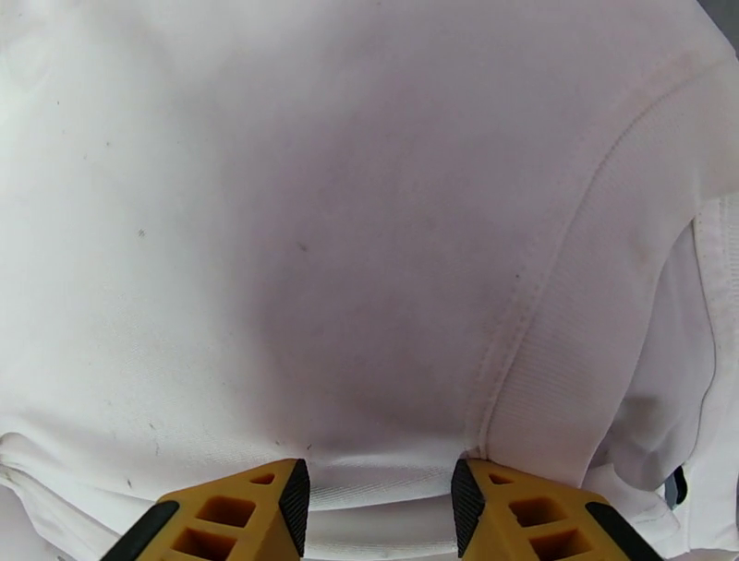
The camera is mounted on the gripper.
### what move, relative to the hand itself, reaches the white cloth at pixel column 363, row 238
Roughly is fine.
To bring the fingertips to the white cloth at pixel column 363, row 238, the gripper must move 1 cm left, 6 cm up and 2 cm forward.

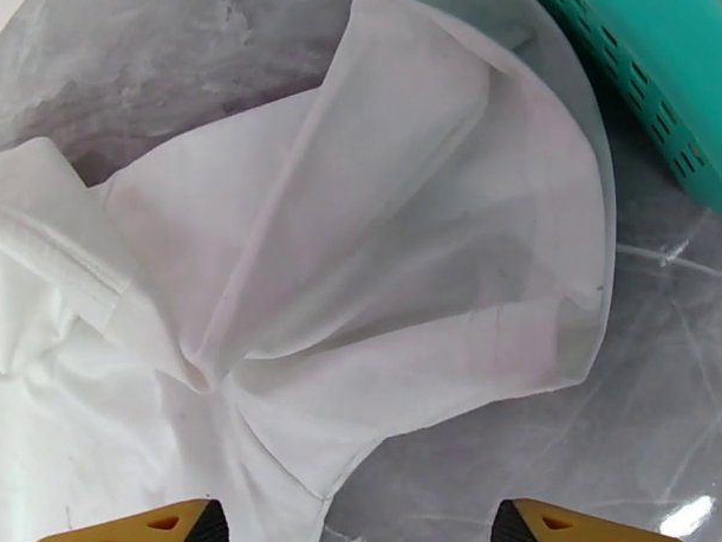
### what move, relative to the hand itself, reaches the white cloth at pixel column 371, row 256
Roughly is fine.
To bring the fingertips to the white cloth at pixel column 371, row 256, the gripper must move 0 cm right, 2 cm up and 7 cm forward.

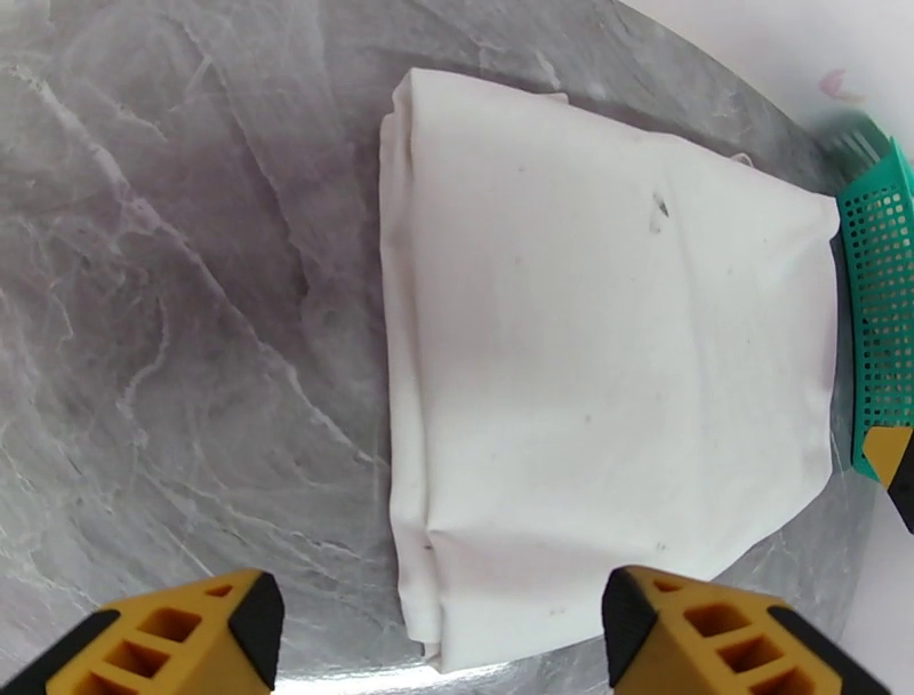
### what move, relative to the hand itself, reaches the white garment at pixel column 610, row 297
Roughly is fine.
To bring the fingertips to the white garment, the gripper must move 6 cm right, 3 cm up and 9 cm forward.

